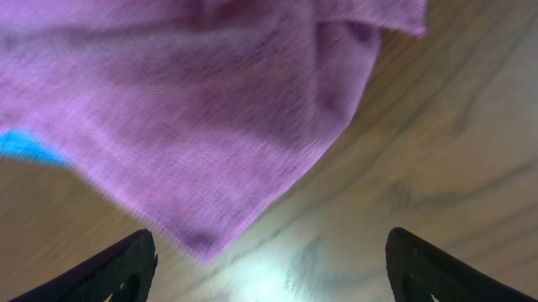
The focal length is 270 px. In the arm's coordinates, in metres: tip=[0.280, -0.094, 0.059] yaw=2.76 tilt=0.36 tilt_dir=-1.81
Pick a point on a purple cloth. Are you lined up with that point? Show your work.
Purple cloth: at (189, 95)
Where the gripper would land: (272, 201)
Gap right in the image: about -0.042 m
Gap up in the image: about 0.060 m
Image right, in the arm's axes = (cos(yaw), sin(yaw)) = (cos(2.76), sin(2.76)) = (-0.928, 0.372)
Image up, in the arm's axes = (-sin(yaw), cos(yaw)) = (-0.372, -0.928)
Move = gap right * image right + gap up * image up = -0.042 * (-0.928, 0.372) + 0.060 * (-0.372, -0.928) = (0.017, -0.071) m
New position = tip + move = (0.280, -0.094) + (0.017, -0.071) = (0.297, -0.165) m
Distance to move = sqrt(0.017^2 + (-0.071)^2) = 0.073 m
Lined up (within 0.02 m)? 0.073 >= 0.02, so no
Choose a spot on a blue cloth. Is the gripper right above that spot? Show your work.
Blue cloth: at (21, 147)
Where the gripper would land: (272, 201)
Gap right in the image: about -0.155 m
Gap up in the image: about 0.031 m
Image right, in the arm's axes = (cos(yaw), sin(yaw)) = (cos(2.76), sin(2.76)) = (-0.928, 0.372)
Image up, in the arm's axes = (-sin(yaw), cos(yaw)) = (-0.372, -0.928)
Move = gap right * image right + gap up * image up = -0.155 * (-0.928, 0.372) + 0.031 * (-0.372, -0.928) = (0.132, -0.086) m
New position = tip + move = (0.280, -0.094) + (0.132, -0.086) = (0.412, -0.180) m
Distance to move = sqrt(0.132^2 + (-0.086)^2) = 0.158 m
Lined up (within 0.02 m)? 0.158 >= 0.02, so no
